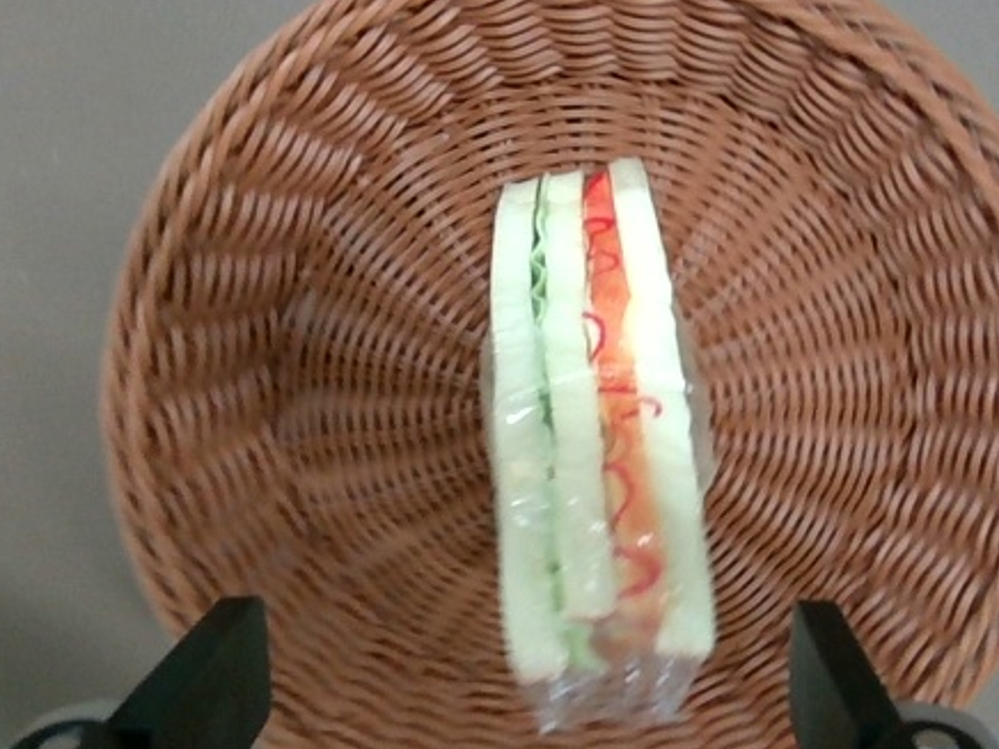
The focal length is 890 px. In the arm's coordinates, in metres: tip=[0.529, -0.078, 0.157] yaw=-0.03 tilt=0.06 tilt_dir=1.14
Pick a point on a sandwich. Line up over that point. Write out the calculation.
Sandwich: pixel (596, 431)
Where the gripper would land: (545, 532)
Gap right in the image ≈ 0.012 m
Gap up in the image ≈ 0.019 m
Image right, in the arm's axes = (cos(yaw), sin(yaw)) = (cos(-0.03), sin(-0.03)) = (1.000, -0.030)
Image up, in the arm's axes = (-sin(yaw), cos(yaw)) = (0.030, 1.000)
Move = gap right · image right + gap up · image up = 0.012 · (1.000, -0.030) + 0.019 · (0.030, 1.000) = (0.013, 0.019) m
Target = tip + move = (0.529, -0.078) + (0.013, 0.019) = (0.542, -0.059) m
Distance to move = √(0.013² + 0.019²) = 0.023 m
Lined up already (within 0.02 m)? 0.023 ≥ 0.02, so no
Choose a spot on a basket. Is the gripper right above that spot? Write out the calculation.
Basket: pixel (273, 344)
Where the gripper would land: (545, 532)
Gap right in the image ≈ -0.095 m
Gap up in the image ≈ 0.032 m
Image right, in the arm's axes = (cos(yaw), sin(yaw)) = (cos(-0.03), sin(-0.03)) = (1.000, -0.030)
Image up, in the arm's axes = (-sin(yaw), cos(yaw)) = (0.030, 1.000)
Move = gap right · image right + gap up · image up = -0.095 · (1.000, -0.030) + 0.032 · (0.030, 1.000) = (-0.094, 0.035) m
Target = tip + move = (0.529, -0.078) + (-0.094, 0.035) = (0.435, -0.043) m
Distance to move = √((-0.094)² + 0.035²) = 0.100 m
Lined up (within 0.02 m)? 0.100 ≥ 0.02, so no
